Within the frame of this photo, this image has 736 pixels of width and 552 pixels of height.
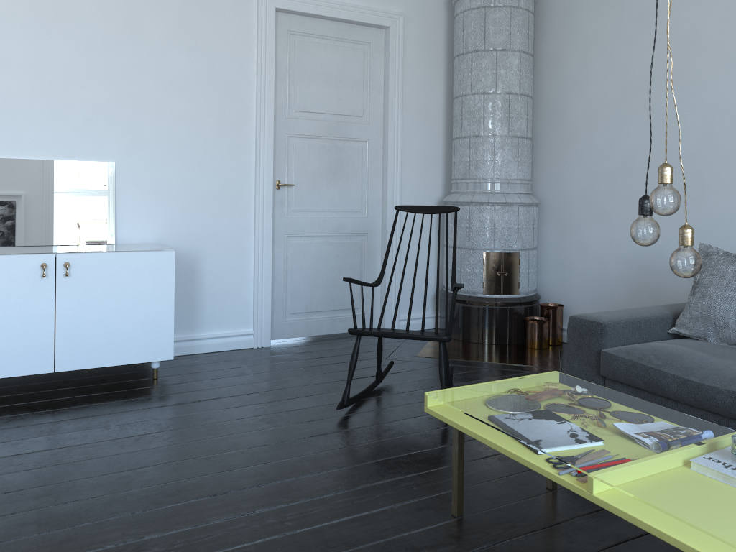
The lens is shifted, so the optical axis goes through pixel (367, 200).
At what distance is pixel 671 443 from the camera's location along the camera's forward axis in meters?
9.43

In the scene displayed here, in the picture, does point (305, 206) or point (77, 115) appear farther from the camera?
point (305, 206)

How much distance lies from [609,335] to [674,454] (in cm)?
785

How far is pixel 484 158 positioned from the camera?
4.63 metres

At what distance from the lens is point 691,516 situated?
8.88m

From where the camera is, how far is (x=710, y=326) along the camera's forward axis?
9.65 feet

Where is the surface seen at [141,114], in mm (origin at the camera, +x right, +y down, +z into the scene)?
(-1425, -541, 3989)

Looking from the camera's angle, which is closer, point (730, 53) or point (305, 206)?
point (730, 53)

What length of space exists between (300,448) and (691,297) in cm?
199

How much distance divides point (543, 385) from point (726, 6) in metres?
7.57

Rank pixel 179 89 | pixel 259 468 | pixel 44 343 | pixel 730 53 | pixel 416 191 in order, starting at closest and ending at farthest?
pixel 259 468
pixel 44 343
pixel 730 53
pixel 179 89
pixel 416 191

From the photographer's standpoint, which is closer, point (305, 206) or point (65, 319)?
point (65, 319)

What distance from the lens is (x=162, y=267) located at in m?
3.52

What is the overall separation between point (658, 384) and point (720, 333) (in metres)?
0.51

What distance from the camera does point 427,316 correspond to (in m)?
5.03

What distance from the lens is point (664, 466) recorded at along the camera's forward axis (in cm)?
928

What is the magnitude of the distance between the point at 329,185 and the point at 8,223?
6.82 feet

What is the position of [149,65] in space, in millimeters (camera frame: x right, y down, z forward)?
(-1385, -853, 4006)

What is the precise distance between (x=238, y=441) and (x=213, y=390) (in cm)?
75

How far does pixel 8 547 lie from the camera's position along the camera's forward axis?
73.5 inches

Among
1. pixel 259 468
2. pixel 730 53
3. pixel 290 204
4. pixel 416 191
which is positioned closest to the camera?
pixel 259 468

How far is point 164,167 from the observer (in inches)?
160

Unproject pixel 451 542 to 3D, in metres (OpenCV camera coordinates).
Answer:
(0.25, 1.04, 1.93)
